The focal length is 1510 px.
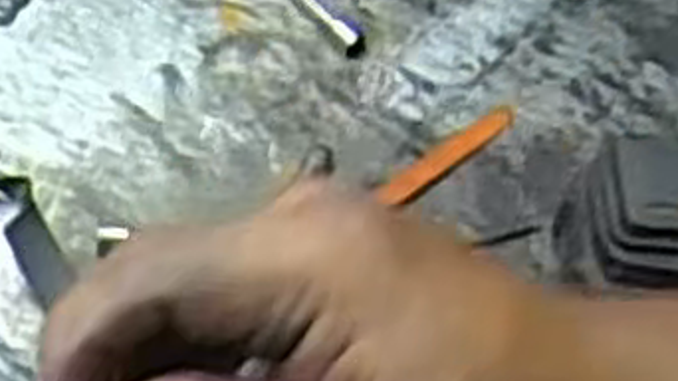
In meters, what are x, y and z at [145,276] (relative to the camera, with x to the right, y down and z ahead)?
(-0.041, 0.019, 0.323)

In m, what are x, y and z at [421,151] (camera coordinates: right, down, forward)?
(0.043, -0.021, 0.817)

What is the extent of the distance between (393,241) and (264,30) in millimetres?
532

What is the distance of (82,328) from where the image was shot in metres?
0.32

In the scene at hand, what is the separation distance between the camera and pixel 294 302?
0.33 metres

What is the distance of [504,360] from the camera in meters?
0.34

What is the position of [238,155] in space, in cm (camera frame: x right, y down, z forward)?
(-5.3, -1.8, 80.3)

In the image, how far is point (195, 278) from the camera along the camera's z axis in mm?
324

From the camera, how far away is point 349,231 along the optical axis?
33.3 cm

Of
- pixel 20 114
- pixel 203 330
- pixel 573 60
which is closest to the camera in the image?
pixel 203 330

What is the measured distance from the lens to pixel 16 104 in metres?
0.80

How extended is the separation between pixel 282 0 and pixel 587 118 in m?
0.18

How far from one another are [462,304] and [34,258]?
0.42 meters

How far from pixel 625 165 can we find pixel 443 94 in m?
0.16

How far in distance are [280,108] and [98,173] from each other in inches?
4.29

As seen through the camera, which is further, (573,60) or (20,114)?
(573,60)

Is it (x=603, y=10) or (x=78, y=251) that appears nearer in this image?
(x=78, y=251)

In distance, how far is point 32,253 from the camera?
0.72 m

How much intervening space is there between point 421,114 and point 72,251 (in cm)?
20.9

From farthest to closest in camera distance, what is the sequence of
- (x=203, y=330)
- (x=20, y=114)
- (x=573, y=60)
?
(x=573, y=60) → (x=20, y=114) → (x=203, y=330)

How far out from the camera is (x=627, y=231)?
0.70 m

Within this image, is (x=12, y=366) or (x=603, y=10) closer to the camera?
(x=12, y=366)

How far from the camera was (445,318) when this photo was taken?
0.33 meters
